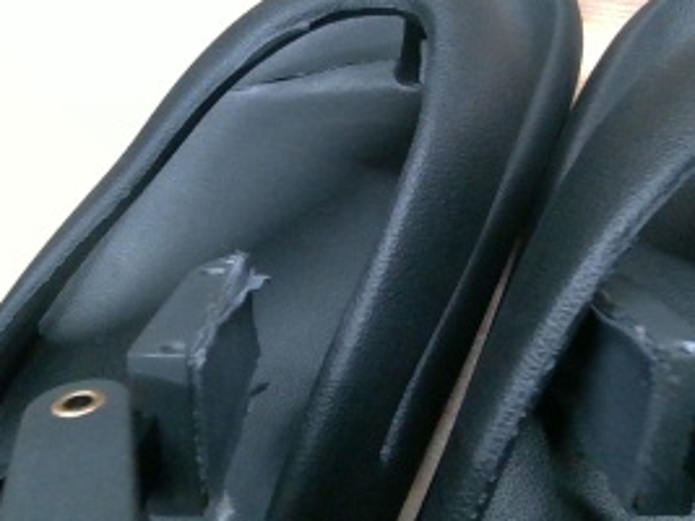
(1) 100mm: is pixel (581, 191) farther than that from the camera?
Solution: nope
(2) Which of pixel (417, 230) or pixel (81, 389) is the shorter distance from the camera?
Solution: pixel (81, 389)
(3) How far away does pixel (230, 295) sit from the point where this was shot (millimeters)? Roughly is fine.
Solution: 88mm
